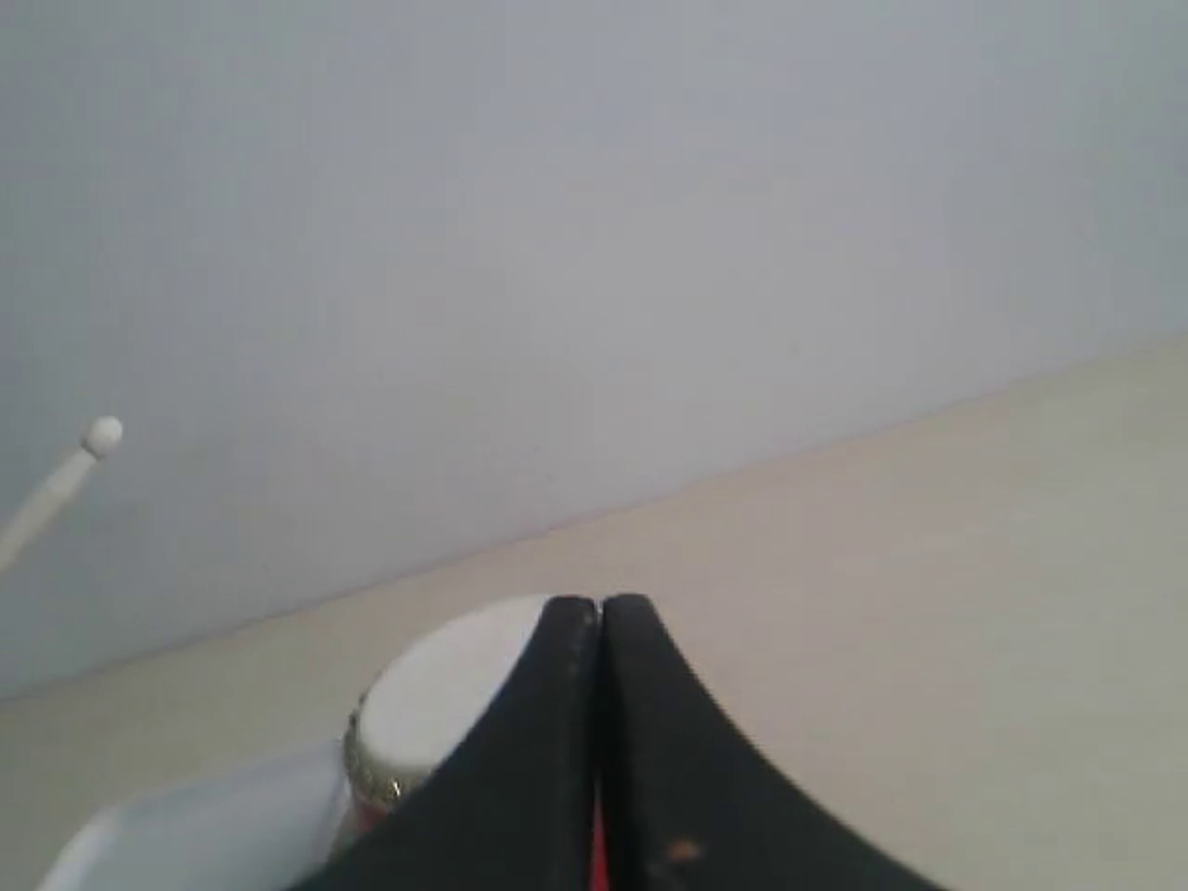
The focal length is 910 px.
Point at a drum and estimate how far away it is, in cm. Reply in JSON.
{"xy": [437, 715], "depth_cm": 34.8}
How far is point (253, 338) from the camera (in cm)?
66.5
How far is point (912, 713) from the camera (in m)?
0.418
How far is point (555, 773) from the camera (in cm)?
7.6
